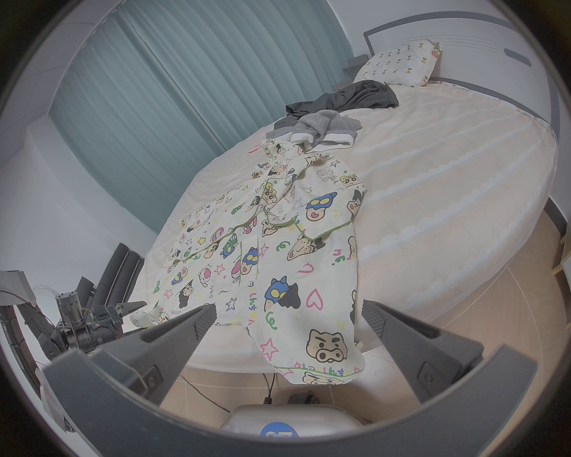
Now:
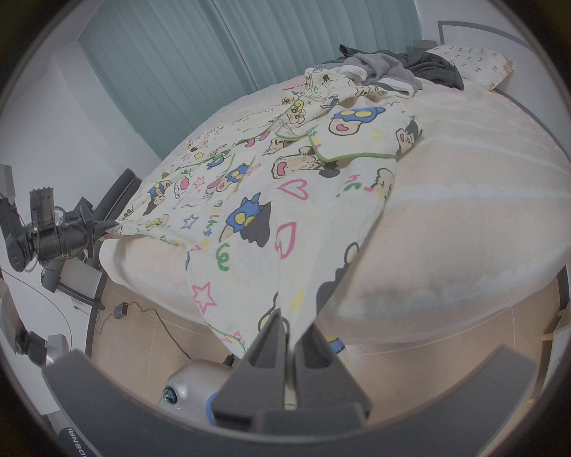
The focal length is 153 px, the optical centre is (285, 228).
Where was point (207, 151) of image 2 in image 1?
[208, 235]
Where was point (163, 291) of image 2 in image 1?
[212, 354]
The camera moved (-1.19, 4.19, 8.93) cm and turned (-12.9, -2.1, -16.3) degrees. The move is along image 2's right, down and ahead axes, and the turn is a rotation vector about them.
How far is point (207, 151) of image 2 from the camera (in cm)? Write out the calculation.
Same point in image 1: (208, 235)
Lens distortion: too large to triangulate
Estimated depth ≈ 29.9 cm
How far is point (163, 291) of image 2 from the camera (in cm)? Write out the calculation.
Same point in image 1: (212, 354)
Lens distortion: too large to triangulate
Estimated depth ≈ 14.6 cm
